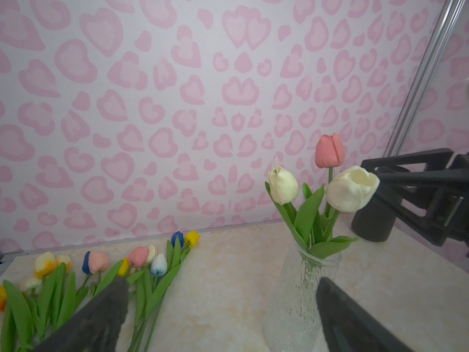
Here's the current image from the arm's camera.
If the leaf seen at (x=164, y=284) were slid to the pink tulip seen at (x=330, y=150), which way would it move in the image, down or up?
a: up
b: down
a: up
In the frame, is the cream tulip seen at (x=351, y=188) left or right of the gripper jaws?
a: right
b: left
a: right
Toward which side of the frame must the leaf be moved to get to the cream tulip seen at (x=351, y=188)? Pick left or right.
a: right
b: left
a: right
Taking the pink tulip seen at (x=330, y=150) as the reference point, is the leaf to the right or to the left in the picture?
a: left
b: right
a: left
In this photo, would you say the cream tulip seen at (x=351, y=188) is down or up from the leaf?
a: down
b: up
b: up
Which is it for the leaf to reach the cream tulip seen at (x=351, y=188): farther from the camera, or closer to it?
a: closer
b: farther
a: closer
